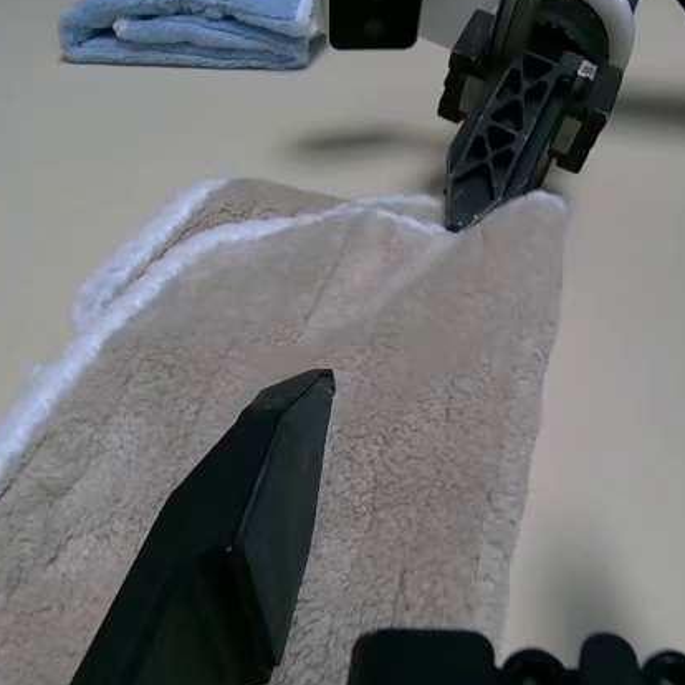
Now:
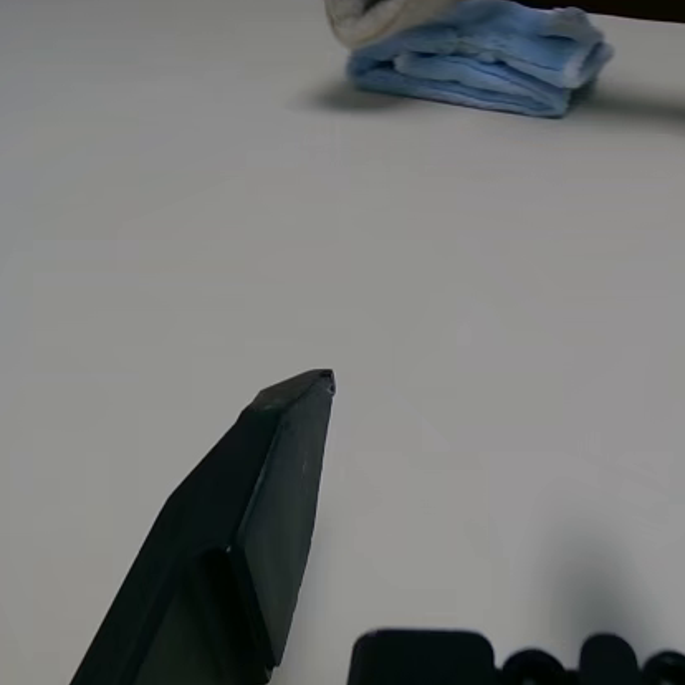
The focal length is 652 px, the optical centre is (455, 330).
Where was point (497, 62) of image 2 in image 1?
[225, 17]
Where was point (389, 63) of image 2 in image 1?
[109, 30]
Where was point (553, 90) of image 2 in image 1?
[290, 40]
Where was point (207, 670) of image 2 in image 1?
on the gripper
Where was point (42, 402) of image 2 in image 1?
out of view
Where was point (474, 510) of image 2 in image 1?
hidden
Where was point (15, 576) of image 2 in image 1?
out of view
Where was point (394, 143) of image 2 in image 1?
[128, 119]
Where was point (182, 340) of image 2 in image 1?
out of view
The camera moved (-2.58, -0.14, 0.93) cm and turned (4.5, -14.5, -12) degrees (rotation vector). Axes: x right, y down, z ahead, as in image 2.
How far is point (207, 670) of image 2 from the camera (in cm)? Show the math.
Match in image 1: it moves with the camera, so can't triangulate
Depth by eye ≈ 7.8 cm
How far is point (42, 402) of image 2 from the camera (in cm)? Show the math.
Match in image 1: out of view, so can't triangulate
Depth by eye ≈ 22.7 cm
